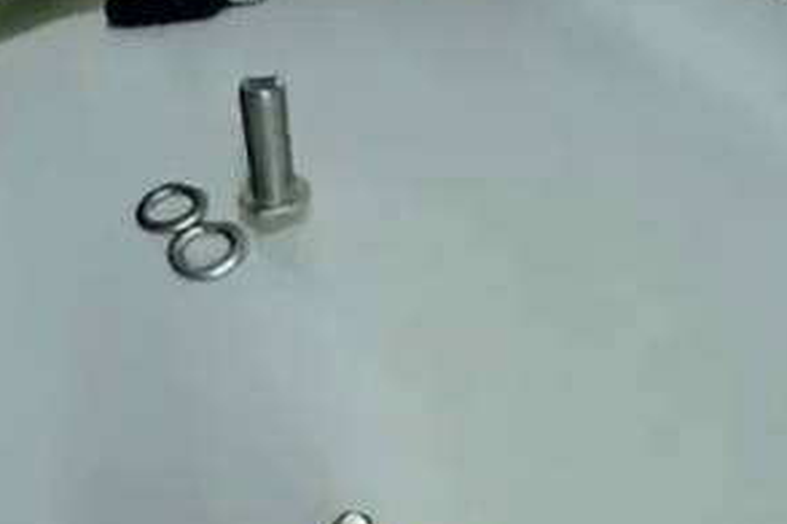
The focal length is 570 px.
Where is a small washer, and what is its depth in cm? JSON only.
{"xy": [229, 232], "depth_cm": 25.2}
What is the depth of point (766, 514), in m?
0.157
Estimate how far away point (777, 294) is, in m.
0.226
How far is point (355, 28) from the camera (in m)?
0.401
